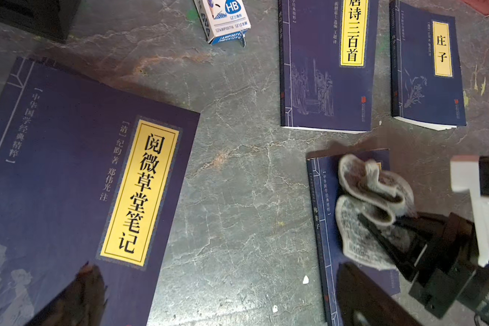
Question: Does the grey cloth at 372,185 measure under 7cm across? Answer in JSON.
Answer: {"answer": true}

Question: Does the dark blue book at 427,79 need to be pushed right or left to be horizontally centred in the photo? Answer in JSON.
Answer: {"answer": "left"}

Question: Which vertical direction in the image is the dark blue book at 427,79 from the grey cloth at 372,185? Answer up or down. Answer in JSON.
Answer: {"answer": "up"}

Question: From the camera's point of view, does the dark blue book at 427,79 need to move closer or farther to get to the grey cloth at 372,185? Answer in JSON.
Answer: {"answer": "closer"}

